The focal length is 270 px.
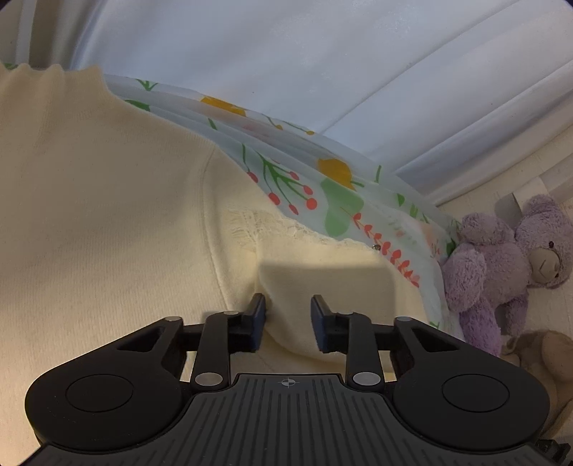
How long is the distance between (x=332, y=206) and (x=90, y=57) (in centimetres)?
29.8

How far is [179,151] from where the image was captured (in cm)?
17.5

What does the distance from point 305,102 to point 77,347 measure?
34.1 centimetres

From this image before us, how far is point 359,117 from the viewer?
0.345m

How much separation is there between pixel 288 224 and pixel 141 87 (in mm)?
198

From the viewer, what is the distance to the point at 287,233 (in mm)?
202

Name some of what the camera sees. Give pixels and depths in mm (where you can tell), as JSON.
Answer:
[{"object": "beige soft toy", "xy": [537, 355]}, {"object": "floral bedsheet", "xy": [322, 179], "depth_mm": 281}]

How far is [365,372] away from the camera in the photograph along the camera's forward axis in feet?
0.206

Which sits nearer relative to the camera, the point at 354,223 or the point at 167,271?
the point at 167,271

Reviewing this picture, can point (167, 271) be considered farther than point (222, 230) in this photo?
No

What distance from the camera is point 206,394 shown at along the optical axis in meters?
0.054

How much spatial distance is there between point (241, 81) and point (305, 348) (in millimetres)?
277

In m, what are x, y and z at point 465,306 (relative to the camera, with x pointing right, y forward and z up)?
(0.281, 0.342, -0.110)

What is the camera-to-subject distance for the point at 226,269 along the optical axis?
16.5 cm

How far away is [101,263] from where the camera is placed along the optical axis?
11.6 centimetres

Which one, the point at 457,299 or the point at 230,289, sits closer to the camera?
the point at 230,289

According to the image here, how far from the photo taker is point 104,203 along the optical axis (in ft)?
0.423

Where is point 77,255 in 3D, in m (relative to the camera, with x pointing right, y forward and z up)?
(-0.109, 0.108, -0.010)
